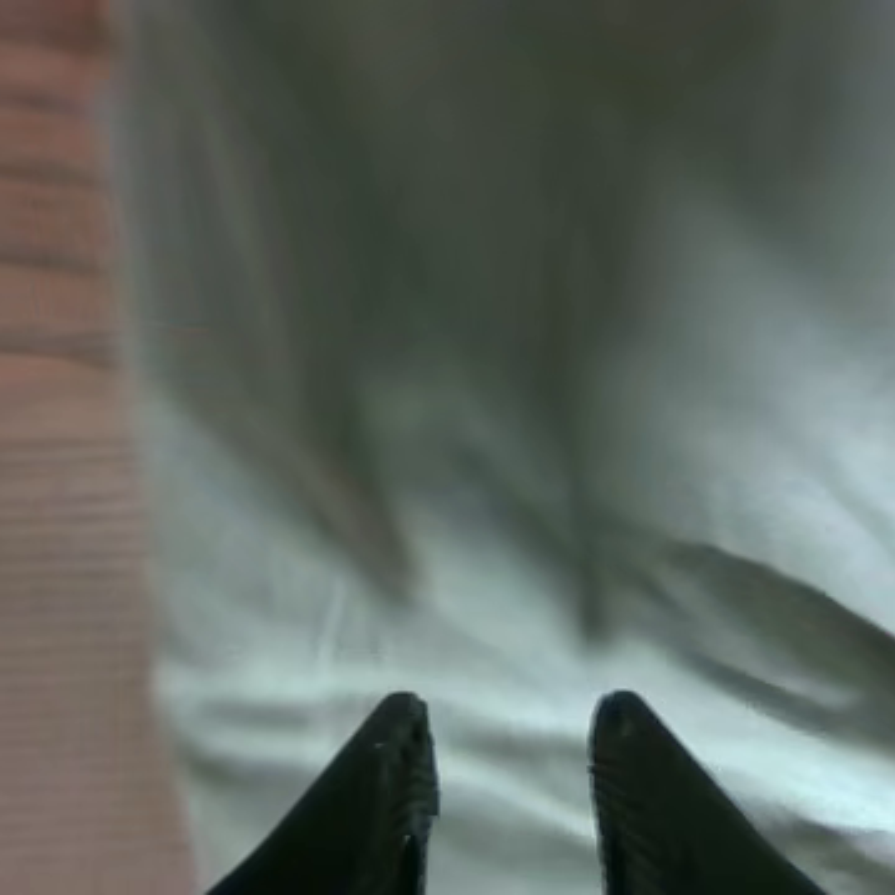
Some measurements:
Prompt: how far sideways is the cloth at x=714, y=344 from the tool tip
Report lengths in mm. Roughly is fine.
Response: 38 mm to the right

Prompt: Looking at this photo, what's the depth of the cloth? Report lengths in mm. Roughly is fine.
Response: roughly 148 mm

Prompt: To aim the TCP right at the cloth, is that up or down in the image?
Response: up

